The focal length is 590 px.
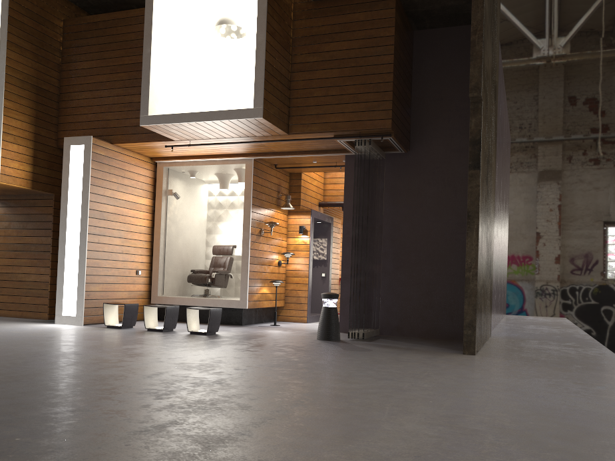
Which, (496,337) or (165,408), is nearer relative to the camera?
(165,408)

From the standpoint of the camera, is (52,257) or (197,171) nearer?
(52,257)

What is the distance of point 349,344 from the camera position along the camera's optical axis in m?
7.95

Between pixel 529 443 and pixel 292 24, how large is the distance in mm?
7596

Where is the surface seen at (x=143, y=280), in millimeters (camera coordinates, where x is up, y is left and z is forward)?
(-932, 3049, 10992)

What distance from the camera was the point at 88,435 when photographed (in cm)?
302

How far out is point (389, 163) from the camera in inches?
390

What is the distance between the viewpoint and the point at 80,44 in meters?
10.6

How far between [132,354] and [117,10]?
7613mm

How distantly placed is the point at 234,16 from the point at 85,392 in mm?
6666

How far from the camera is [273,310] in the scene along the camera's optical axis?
11.9m

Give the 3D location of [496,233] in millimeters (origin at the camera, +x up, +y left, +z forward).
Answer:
(-57, -4001, 12393)

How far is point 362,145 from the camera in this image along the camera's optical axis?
29.2 feet

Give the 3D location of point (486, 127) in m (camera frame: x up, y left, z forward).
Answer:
(1.43, -2.50, 8.26)

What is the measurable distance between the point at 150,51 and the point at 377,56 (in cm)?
334

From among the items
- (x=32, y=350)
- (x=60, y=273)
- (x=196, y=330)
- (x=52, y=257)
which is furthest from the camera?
(x=52, y=257)

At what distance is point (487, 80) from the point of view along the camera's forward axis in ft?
26.9

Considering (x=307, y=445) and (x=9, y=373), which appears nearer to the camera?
(x=307, y=445)

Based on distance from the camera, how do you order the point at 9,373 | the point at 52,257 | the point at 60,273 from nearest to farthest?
the point at 9,373 → the point at 60,273 → the point at 52,257

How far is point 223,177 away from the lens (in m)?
11.8

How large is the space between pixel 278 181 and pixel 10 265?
203 inches

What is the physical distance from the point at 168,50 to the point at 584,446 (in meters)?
8.24

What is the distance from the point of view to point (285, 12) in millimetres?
8957
